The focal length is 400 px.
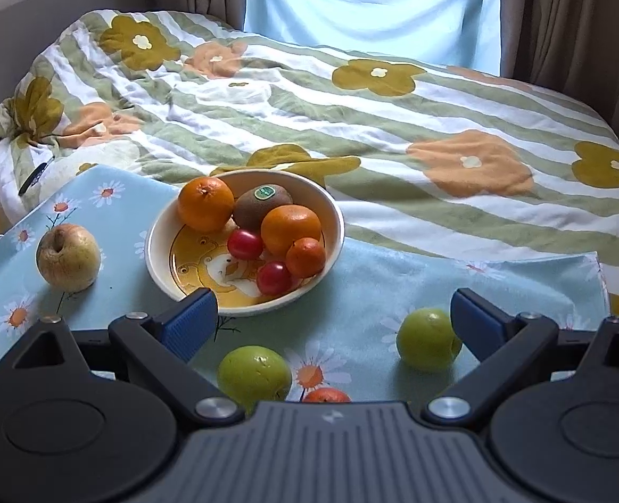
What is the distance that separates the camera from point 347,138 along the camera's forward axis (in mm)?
892

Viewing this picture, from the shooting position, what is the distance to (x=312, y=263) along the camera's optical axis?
339 millimetres

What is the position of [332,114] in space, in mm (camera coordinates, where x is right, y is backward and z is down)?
(57, -966, -346)

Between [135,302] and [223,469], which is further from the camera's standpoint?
[135,302]

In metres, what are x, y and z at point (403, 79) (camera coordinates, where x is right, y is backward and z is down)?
(0.273, -1.059, -0.501)

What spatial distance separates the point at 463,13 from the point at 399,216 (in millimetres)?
1091

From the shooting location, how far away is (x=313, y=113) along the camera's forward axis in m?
0.979

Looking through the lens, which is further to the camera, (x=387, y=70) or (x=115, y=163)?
(x=387, y=70)

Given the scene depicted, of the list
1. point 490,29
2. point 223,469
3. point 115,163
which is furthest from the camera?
point 490,29

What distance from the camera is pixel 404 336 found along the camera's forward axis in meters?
0.302

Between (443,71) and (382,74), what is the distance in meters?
0.213

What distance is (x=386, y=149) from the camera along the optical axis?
85.2 cm

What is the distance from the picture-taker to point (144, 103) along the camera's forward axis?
1.085 meters

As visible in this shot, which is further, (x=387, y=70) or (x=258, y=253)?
(x=387, y=70)

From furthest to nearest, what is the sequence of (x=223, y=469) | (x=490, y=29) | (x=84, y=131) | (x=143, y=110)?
(x=490, y=29), (x=143, y=110), (x=84, y=131), (x=223, y=469)

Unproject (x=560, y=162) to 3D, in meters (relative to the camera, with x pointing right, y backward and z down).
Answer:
(0.600, -0.794, -0.198)

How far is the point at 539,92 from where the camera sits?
1058 millimetres

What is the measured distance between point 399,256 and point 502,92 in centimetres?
90.1

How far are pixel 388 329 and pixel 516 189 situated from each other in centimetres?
55.3

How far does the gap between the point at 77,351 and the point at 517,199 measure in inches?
31.31

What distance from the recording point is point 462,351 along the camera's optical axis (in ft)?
1.048

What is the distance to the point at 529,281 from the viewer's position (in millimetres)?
374

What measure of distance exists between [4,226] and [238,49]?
975mm
